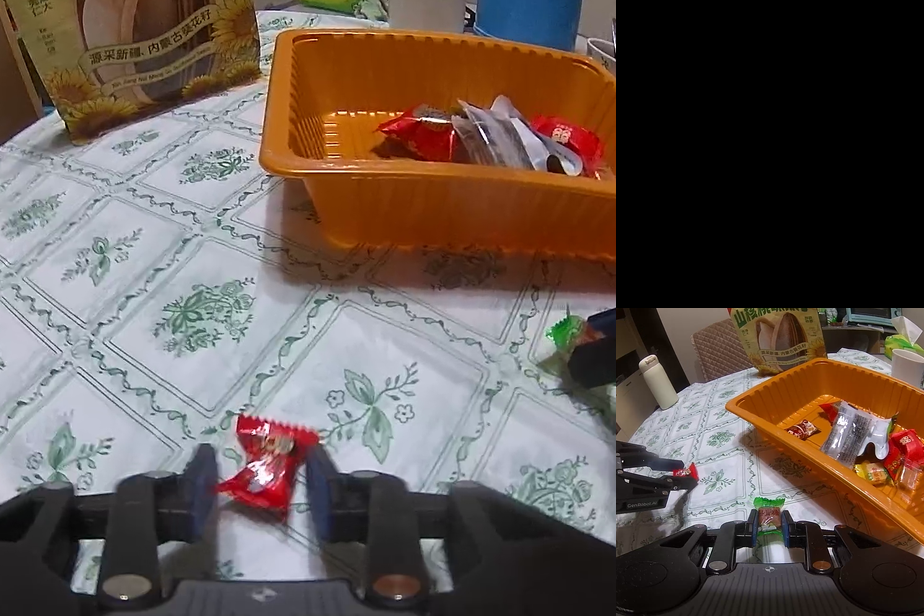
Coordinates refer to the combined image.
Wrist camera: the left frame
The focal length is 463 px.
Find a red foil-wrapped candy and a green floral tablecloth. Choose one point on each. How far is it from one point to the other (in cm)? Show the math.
Red foil-wrapped candy: at (267, 465), depth ≈ 15.0 cm
Green floral tablecloth: at (126, 297), depth ≈ 23.5 cm
Difference in the image plane ≈ 9.8 cm
Depth difference = 23.5 - 15.0 = 8.5 cm
Straight-line distance = sqrt(difference in the image plane^2 + depth difference^2) = sqrt(9.8^2 + 8.5^2) = 13.0 cm
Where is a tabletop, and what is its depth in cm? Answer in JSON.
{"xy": [176, 321], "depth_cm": 22.2}
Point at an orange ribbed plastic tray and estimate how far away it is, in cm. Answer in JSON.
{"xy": [474, 222], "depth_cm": 20.4}
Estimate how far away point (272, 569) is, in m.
0.15
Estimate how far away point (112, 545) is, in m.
0.07
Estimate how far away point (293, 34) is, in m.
0.29
